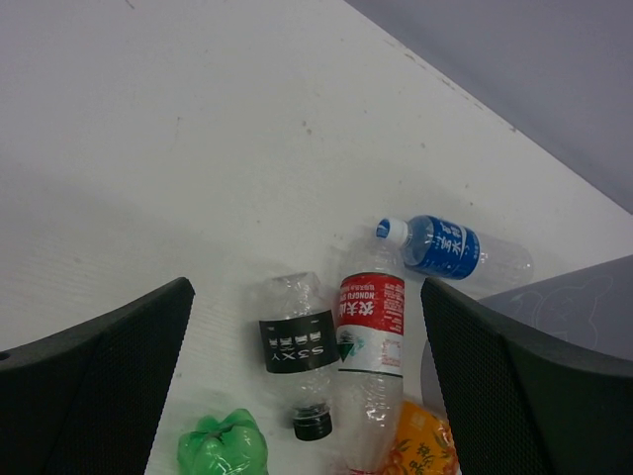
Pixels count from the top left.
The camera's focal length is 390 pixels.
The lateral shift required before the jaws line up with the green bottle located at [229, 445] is 54 millimeters left.
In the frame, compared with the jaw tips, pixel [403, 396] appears lower.
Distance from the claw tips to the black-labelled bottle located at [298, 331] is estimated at 161 millimeters.
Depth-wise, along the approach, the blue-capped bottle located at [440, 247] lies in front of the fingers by 184 millimeters.
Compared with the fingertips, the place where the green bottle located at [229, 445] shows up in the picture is lower.
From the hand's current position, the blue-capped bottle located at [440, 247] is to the right.
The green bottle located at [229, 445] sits 257 millimeters from the camera.
